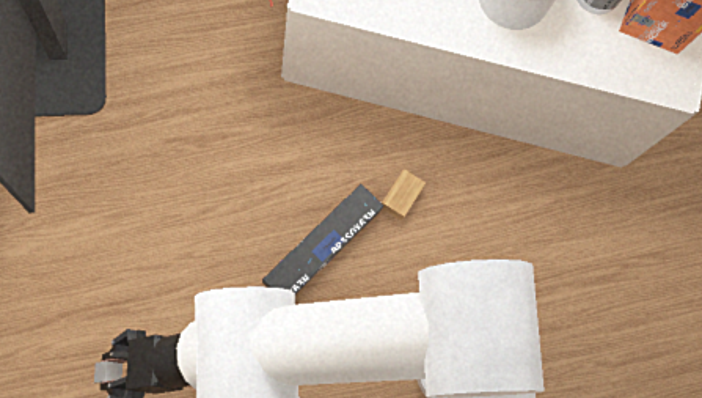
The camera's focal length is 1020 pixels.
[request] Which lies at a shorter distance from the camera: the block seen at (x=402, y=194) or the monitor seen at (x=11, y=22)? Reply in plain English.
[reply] It looks like the monitor is nearer.
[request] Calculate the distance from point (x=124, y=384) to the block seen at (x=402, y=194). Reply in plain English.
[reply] ~1.5ft
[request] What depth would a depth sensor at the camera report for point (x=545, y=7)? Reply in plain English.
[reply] Depth: 4.0ft.
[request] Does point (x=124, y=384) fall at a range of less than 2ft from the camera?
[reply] no
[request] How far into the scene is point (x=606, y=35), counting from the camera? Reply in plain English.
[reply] Roughly 4.2ft.
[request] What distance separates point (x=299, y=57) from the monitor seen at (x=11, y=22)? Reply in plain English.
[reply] roughly 1.3ft
